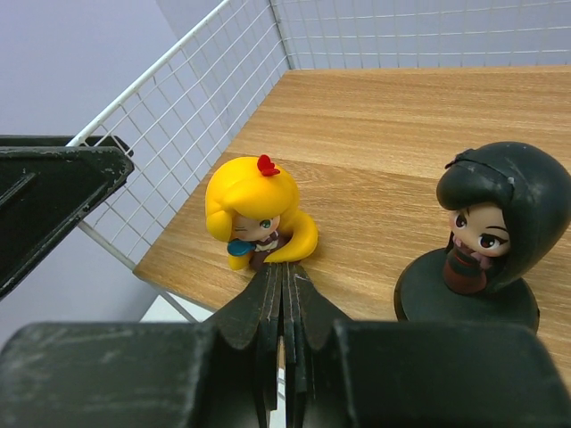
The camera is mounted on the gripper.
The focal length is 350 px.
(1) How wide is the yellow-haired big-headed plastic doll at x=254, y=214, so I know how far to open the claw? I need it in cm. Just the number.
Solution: 3.6
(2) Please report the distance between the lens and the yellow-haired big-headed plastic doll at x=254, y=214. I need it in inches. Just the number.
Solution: 4.8
